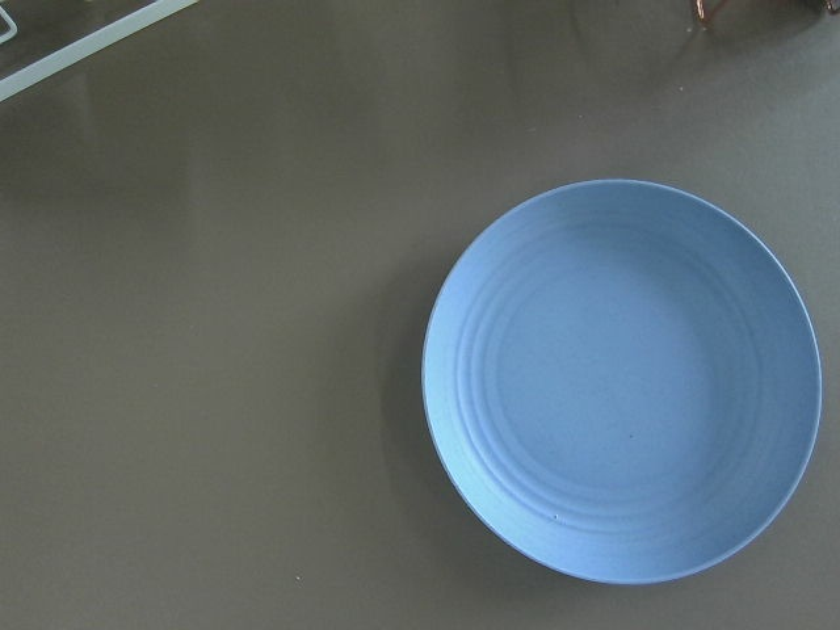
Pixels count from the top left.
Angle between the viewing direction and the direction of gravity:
7 deg
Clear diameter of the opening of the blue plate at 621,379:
8.4 inches
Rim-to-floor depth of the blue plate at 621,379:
1.0 inches
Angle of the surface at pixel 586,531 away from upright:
63 deg
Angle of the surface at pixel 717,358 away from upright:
79 deg
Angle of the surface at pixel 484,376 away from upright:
78 deg
